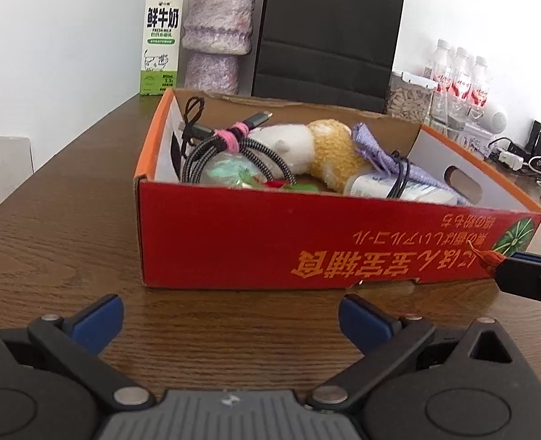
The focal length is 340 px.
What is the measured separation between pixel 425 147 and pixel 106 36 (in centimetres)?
67.4

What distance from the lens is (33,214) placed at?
225 mm

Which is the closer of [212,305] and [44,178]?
[212,305]

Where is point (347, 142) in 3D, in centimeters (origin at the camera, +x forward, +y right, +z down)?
(32.0, 7.6, -7.5)

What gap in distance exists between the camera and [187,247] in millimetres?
174

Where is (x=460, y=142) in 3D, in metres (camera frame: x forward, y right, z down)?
(0.638, 0.415, -0.163)

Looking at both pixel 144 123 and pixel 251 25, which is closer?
pixel 144 123

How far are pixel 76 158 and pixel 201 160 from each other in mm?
178

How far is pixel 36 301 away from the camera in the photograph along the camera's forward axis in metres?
0.159

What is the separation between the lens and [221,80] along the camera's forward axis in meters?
0.591

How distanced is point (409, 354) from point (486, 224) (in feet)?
0.587

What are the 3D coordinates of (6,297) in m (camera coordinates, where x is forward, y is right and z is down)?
(0.153, -0.155, 0.048)

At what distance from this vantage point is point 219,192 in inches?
6.17

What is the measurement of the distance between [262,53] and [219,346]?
1.759 feet

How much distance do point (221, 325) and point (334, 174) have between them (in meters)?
0.193

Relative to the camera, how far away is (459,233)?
0.674 feet

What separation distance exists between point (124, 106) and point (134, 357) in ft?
1.570

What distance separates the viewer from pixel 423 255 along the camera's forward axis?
0.694 ft

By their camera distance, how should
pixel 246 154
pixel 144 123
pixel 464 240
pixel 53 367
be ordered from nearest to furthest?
1. pixel 53 367
2. pixel 464 240
3. pixel 246 154
4. pixel 144 123

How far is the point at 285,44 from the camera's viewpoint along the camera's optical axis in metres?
0.555

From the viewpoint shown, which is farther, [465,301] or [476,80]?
[476,80]

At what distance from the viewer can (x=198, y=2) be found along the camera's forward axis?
0.500 metres

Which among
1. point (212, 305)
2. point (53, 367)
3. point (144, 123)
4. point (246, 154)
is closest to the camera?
point (53, 367)
